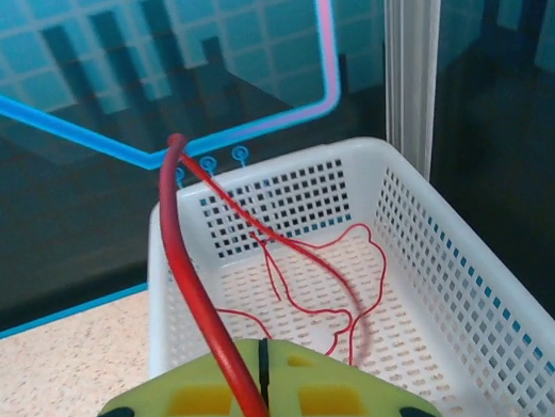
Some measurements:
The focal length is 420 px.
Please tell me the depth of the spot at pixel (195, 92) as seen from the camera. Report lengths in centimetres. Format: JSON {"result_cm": 40.0}
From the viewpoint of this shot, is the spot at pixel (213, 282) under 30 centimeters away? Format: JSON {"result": false}
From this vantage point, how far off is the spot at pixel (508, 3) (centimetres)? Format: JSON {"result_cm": 30.0}
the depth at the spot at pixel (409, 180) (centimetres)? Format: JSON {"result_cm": 40.1}
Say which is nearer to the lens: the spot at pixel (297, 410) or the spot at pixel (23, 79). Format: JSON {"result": "spot at pixel (297, 410)"}
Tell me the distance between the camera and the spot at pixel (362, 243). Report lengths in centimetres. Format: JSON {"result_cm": 48.2}
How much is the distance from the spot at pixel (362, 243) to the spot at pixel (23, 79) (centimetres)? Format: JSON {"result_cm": 37.6}
